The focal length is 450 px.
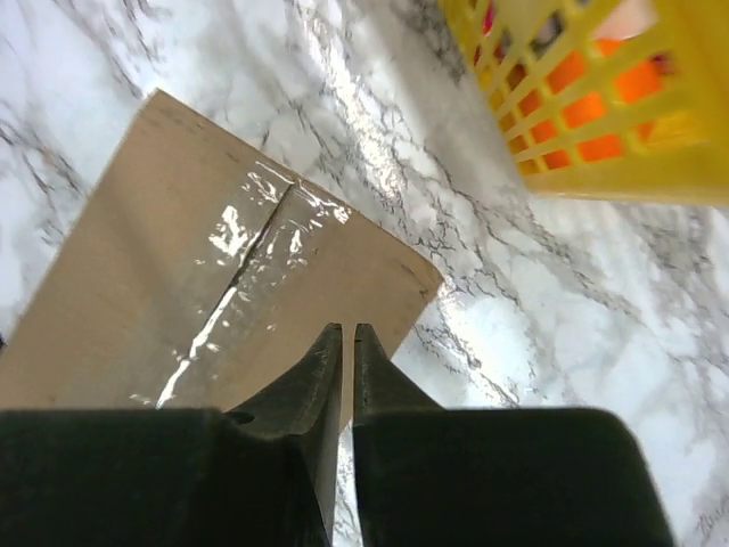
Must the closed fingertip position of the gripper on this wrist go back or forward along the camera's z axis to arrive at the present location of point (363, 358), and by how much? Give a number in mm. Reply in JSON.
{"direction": "back", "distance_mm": 38}

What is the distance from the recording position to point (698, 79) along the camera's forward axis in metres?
0.094

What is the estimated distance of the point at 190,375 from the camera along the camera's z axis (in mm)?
215

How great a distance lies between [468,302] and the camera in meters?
0.308

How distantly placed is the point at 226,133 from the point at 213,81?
0.131 metres

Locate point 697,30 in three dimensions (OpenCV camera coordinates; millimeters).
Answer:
(63, -47, 84)

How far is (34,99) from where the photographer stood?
316 mm

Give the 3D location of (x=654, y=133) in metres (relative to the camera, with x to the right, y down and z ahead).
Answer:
(0.081, -0.040, 0.125)

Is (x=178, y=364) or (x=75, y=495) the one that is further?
(x=178, y=364)

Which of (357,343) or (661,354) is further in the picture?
(661,354)

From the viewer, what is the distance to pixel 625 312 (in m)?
0.302

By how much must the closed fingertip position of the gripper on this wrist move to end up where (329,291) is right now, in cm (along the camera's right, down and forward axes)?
(-1.1, -1.3, 5.8)

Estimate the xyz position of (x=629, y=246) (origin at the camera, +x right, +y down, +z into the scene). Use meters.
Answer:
(0.177, -0.020, 0.300)

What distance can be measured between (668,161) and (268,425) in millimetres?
126

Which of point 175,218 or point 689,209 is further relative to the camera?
point 689,209

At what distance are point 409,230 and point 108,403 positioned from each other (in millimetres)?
203

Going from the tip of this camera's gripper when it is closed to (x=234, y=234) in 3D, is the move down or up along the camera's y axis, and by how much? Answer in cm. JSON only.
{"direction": "up", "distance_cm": 3.9}

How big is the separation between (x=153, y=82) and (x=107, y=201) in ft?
0.469

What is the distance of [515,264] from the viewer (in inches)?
11.99

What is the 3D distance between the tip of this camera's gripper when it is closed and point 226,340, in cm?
8.9

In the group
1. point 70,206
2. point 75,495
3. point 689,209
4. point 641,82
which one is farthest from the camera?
point 70,206

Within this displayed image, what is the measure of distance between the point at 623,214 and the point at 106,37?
1.240 ft

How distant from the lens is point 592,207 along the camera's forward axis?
0.299 metres

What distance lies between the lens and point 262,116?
1.011 feet

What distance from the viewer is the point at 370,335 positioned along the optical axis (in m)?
0.133

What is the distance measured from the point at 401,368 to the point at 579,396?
0.124 metres

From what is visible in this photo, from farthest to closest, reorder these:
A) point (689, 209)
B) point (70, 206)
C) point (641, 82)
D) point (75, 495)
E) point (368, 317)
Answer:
point (70, 206) → point (689, 209) → point (368, 317) → point (641, 82) → point (75, 495)
